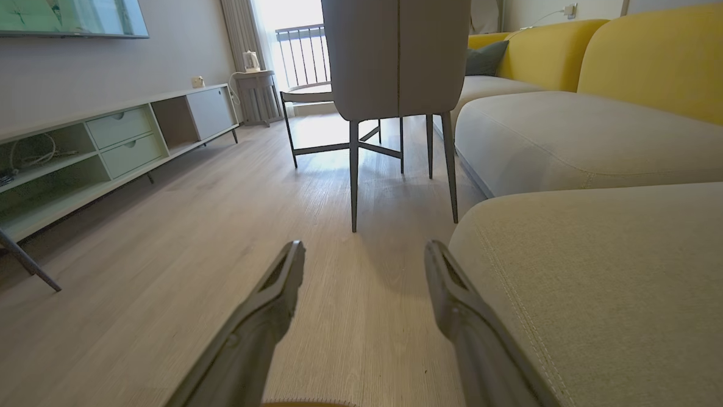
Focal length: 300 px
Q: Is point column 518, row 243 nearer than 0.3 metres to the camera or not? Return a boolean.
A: False
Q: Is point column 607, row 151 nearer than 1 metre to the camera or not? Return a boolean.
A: True
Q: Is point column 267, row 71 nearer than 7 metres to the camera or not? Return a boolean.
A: True
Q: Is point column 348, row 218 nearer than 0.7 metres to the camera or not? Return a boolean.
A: False
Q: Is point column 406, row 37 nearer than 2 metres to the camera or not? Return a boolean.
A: True
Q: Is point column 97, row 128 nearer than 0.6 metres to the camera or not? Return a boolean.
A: False
